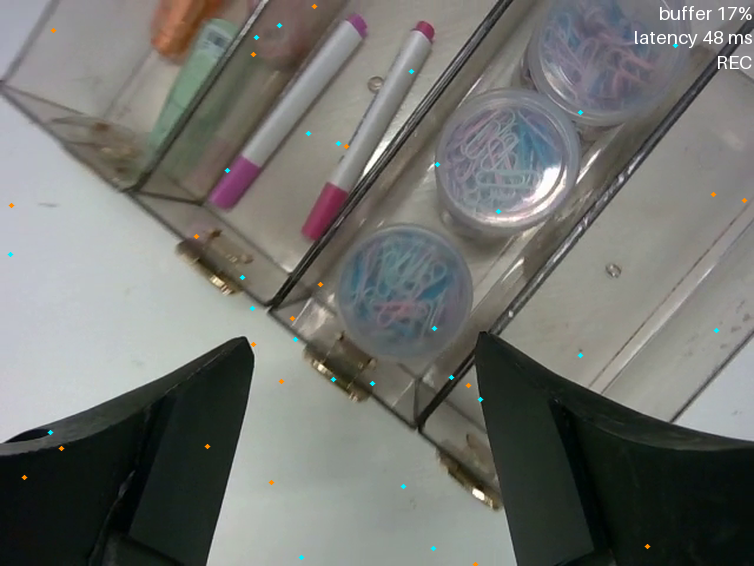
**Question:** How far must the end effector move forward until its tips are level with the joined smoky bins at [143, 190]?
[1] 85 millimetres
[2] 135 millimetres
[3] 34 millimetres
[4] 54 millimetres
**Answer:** 1

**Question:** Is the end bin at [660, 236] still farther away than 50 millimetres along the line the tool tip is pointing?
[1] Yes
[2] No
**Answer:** 1

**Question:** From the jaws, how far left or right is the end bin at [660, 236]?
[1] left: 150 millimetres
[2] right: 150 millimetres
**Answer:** 2

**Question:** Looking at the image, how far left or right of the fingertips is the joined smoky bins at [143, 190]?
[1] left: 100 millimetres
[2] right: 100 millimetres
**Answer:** 1

